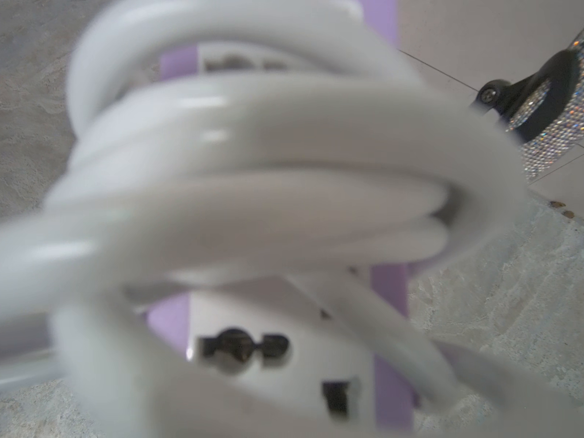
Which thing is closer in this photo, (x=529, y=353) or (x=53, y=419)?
(x=53, y=419)

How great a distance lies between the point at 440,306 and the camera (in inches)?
12.94

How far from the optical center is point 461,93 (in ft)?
1.375

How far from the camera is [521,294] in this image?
36.6 centimetres

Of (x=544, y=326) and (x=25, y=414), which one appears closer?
(x=25, y=414)

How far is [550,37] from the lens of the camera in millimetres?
341

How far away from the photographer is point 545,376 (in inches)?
12.66

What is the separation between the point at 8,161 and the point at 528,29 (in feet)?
2.184

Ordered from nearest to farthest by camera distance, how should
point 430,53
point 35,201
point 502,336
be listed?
point 35,201 < point 502,336 < point 430,53

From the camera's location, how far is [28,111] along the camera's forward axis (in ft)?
1.031

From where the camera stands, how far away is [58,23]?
394 mm

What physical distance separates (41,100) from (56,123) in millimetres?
47

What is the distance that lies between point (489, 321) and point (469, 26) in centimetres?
36.3

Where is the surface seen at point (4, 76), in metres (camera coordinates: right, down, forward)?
(-0.415, -0.192, 0.329)

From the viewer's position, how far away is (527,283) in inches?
14.83

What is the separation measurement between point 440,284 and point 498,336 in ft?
0.287

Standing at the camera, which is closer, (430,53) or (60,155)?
(60,155)

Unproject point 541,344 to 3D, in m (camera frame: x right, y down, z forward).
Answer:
(0.321, 0.152, 0.339)

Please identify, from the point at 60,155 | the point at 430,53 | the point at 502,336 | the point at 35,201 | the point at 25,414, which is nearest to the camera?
the point at 25,414

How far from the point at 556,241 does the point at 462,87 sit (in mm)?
274

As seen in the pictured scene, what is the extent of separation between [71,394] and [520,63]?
0.640m

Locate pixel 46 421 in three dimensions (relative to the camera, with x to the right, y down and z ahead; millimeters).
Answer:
(-219, 168, 192)

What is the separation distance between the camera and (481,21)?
0.351 meters
